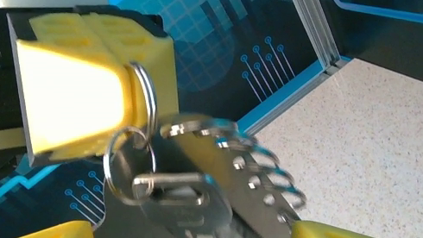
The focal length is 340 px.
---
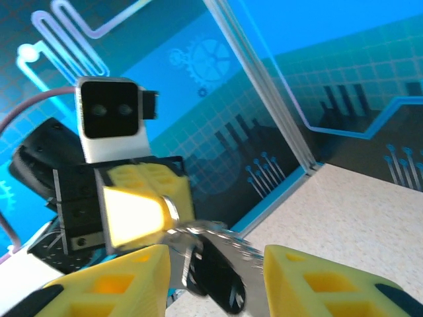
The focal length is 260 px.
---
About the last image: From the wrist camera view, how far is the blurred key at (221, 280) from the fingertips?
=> 4.6 centimetres, roughly.
